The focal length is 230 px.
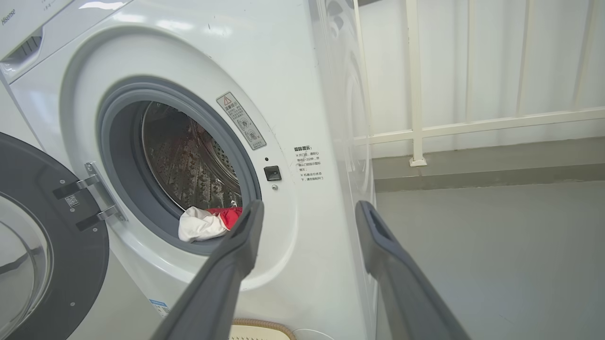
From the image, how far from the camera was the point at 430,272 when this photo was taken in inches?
25.05

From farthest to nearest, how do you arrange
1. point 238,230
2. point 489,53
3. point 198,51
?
1. point 489,53
2. point 198,51
3. point 238,230

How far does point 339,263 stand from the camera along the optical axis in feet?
1.070

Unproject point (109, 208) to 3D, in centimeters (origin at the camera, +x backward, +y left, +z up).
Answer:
(-45.8, 38.7, -7.7)

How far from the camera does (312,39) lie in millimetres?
223

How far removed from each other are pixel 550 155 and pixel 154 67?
134.3 cm

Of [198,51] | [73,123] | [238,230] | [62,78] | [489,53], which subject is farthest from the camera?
[489,53]

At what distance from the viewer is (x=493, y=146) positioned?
103.5 cm

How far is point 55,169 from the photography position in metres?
0.389

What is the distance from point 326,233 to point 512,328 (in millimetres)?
499

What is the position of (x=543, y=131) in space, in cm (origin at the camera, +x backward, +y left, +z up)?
(-94.7, -102.8, 16.8)

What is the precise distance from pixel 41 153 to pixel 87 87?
15.2 cm

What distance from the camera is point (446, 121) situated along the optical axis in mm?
965

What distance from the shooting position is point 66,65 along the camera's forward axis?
32.8 cm

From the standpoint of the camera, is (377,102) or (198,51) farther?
(377,102)

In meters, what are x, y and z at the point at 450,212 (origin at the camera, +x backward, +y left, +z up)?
(-0.850, -0.549, -0.157)

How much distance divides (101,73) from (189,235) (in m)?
0.311

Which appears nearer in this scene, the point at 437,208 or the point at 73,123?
the point at 73,123

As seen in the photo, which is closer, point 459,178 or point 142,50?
point 142,50

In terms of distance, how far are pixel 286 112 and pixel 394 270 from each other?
0.717ft

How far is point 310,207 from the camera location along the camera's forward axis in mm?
302

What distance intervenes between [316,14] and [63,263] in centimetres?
57.6

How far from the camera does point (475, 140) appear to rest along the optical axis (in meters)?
1.039
